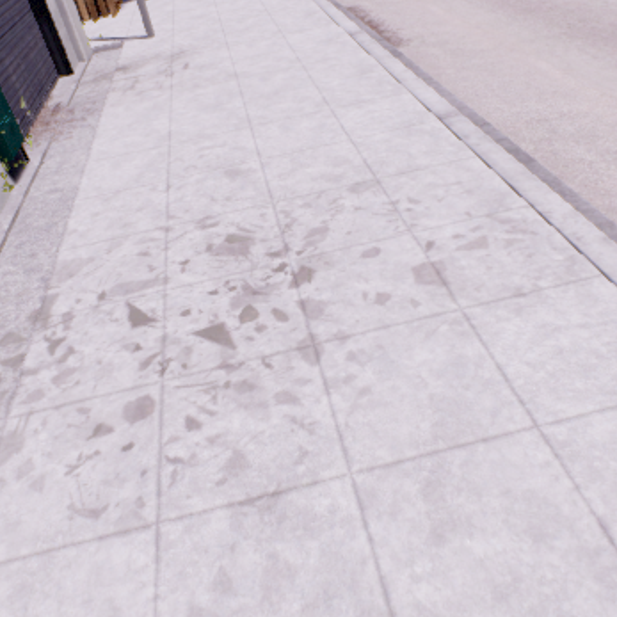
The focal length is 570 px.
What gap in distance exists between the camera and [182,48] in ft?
42.0

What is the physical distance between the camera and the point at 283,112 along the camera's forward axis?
873 cm

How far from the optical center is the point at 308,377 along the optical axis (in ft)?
14.4

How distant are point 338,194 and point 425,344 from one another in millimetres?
2632

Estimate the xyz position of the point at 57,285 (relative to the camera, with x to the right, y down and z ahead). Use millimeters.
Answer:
(-2619, -258, 5911)

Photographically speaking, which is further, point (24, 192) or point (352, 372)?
point (24, 192)

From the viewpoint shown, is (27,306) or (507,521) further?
(27,306)

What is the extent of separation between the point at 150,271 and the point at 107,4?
15.4 m

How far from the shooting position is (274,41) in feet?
39.5

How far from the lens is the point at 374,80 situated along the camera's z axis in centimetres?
923

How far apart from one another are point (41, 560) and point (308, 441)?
1796mm

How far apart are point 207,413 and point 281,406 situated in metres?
0.56

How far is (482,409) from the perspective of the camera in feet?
12.9

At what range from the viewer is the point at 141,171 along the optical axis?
783 centimetres

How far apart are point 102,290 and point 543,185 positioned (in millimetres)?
4678

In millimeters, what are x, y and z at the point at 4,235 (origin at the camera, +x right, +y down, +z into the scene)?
(-3854, -943, 7138)

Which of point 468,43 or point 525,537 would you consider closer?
point 525,537

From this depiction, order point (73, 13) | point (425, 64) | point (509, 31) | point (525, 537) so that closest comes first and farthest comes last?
point (525, 537) < point (425, 64) < point (509, 31) < point (73, 13)

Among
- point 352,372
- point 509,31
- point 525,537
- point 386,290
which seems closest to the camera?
point 525,537

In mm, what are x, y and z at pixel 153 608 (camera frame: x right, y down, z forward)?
(-860, 1656, 3233)

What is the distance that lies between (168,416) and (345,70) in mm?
7695

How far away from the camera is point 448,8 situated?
13.0 meters

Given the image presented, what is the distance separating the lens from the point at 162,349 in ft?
16.0
